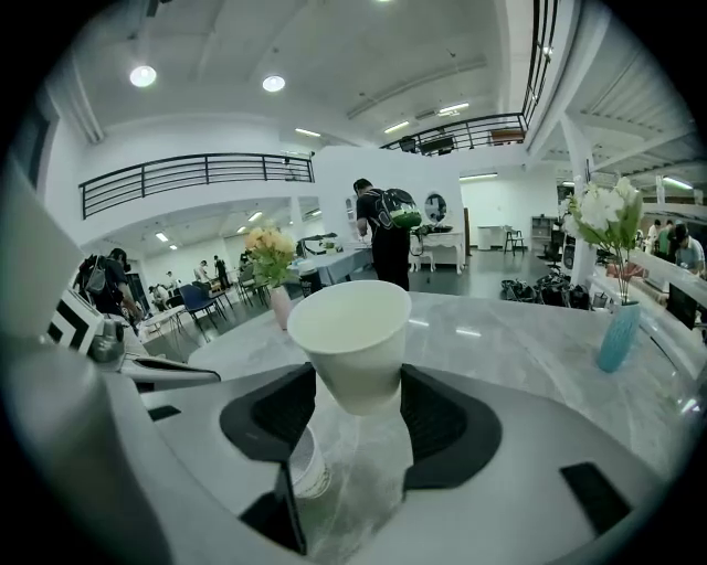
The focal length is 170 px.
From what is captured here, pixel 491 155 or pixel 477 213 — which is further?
pixel 477 213

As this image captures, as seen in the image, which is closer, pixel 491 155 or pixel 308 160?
pixel 491 155

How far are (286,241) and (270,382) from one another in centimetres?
43.6

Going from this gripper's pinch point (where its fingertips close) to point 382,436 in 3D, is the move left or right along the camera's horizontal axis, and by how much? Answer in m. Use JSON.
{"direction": "right", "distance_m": 0.037}

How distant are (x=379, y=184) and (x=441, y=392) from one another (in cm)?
400.9

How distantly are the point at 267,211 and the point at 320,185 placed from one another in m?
1.731

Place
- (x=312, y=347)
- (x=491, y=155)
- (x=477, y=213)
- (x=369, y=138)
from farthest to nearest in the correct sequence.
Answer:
(x=369, y=138)
(x=477, y=213)
(x=491, y=155)
(x=312, y=347)

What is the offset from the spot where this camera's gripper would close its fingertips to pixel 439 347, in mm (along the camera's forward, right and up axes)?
(187, 164, -66)

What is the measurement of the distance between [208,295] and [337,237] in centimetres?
325.4

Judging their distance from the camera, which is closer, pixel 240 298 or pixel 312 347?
pixel 312 347

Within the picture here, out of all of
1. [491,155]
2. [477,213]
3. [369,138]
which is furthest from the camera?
[369,138]

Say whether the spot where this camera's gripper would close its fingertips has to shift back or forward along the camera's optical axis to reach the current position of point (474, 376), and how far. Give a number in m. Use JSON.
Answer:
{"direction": "forward", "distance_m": 0.104}

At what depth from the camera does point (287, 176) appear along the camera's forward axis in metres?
3.989

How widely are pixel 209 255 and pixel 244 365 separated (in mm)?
5258

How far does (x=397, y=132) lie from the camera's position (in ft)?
13.992

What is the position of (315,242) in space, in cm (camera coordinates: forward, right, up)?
(396.7, -104.2, 107.0)

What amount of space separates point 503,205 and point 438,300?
203.73 inches

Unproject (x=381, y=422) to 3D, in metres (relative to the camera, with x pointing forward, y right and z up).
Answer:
(0.181, 0.031, -0.178)

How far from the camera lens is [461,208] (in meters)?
2.671

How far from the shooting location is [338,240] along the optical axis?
4.336 metres

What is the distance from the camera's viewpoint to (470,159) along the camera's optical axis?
3148mm

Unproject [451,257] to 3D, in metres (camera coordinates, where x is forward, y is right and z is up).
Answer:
(2.872, 1.751, 0.525)

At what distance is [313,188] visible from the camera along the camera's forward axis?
4.464m

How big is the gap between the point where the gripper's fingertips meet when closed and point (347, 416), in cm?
15.7

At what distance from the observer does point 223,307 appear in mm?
3059

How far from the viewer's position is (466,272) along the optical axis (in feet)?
9.033

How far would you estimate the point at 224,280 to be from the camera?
365.4cm
